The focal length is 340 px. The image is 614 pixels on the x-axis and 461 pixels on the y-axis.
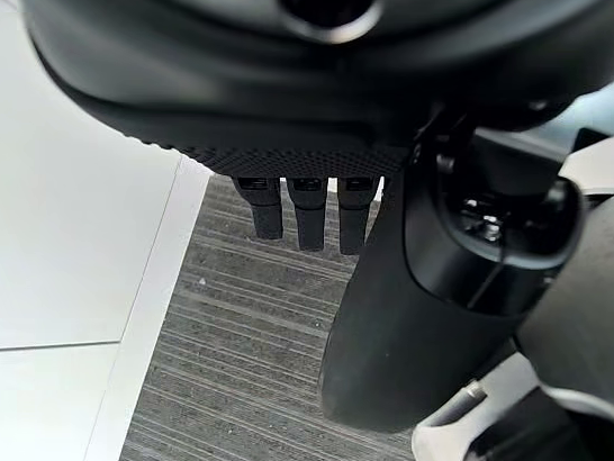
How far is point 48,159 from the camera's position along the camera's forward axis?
44.4 cm

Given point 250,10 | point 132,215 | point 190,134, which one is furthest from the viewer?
point 132,215

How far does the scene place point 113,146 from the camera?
1.694 ft

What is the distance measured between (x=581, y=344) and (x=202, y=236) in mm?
703

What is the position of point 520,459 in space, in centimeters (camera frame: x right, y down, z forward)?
(4.6, 5.0, 6.8)

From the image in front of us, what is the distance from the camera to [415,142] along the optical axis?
0.063 meters

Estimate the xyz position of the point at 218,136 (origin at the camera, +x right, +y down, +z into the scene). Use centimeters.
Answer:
(-1.7, -1.8, 6.8)

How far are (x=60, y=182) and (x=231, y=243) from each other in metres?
0.295

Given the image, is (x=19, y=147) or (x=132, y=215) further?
(x=132, y=215)

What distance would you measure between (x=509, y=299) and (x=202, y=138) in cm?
6.5

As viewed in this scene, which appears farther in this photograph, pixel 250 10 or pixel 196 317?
pixel 196 317

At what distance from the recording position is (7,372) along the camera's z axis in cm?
46.1

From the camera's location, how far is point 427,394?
0.284 ft

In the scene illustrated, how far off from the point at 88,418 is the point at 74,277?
0.277 metres

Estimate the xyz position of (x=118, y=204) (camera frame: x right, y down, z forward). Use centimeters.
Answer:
(-28.4, -4.0, 54.9)

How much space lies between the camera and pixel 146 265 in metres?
0.637

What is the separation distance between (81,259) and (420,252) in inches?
22.41

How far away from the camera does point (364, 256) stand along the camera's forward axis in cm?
8.2

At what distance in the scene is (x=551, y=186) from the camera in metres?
0.057

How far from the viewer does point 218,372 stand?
634 millimetres

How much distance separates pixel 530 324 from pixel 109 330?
66.8 centimetres

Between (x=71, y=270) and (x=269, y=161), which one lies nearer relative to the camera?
(x=269, y=161)

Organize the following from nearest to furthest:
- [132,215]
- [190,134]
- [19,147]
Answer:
[190,134]
[19,147]
[132,215]
